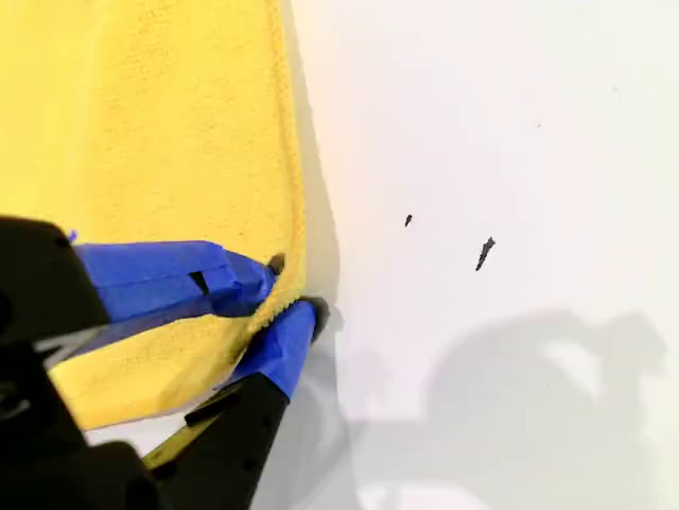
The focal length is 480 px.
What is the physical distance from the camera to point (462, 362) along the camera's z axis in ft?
0.461

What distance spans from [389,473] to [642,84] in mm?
130

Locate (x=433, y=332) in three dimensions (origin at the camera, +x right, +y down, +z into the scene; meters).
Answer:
(0.027, 0.023, 0.143)

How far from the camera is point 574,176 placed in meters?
0.129

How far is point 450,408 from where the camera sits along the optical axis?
14.2 centimetres

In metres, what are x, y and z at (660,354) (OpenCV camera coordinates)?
(0.081, 0.025, 0.122)

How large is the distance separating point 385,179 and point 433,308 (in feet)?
0.138

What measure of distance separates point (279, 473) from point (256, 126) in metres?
0.115

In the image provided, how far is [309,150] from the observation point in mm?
156

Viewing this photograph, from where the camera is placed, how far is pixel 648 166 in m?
0.122

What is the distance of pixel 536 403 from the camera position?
13.4cm

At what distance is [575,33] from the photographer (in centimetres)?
12.8

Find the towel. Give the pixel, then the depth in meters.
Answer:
(160,128), 0.163 meters

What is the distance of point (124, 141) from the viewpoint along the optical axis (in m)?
0.166

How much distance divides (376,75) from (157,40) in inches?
2.99
